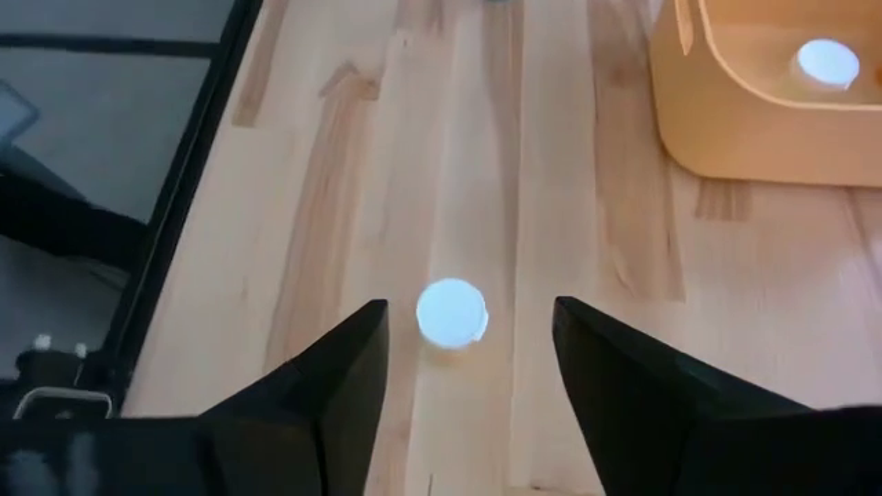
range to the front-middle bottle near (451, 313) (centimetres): 16.7
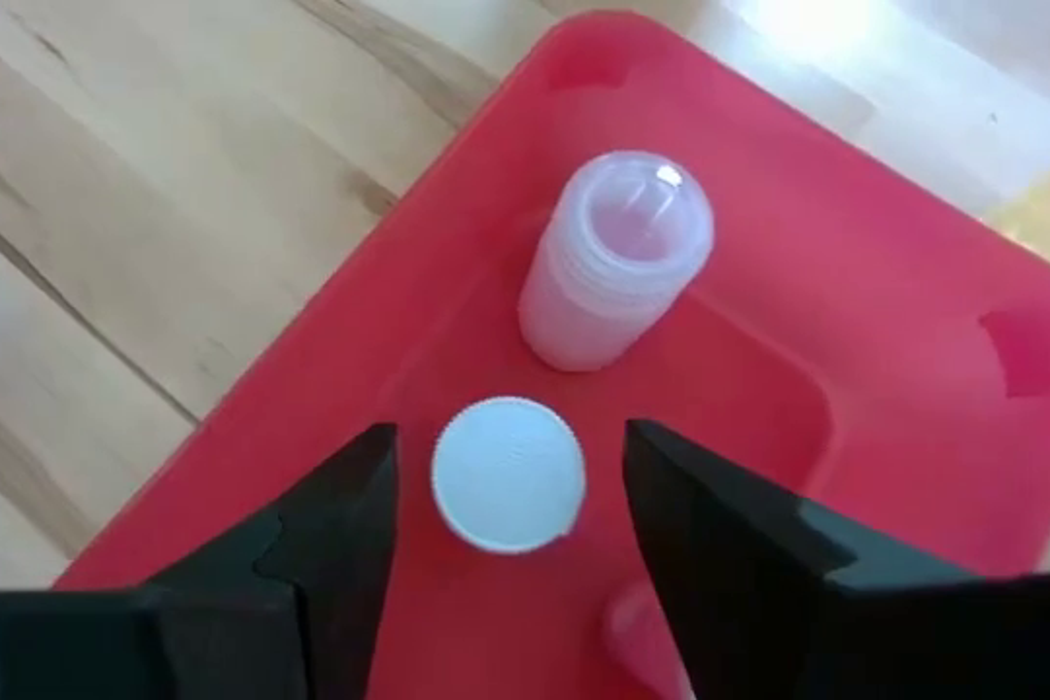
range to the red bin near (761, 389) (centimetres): 17.3
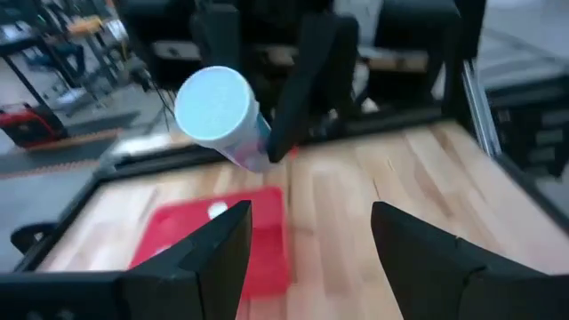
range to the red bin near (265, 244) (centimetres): 38.5
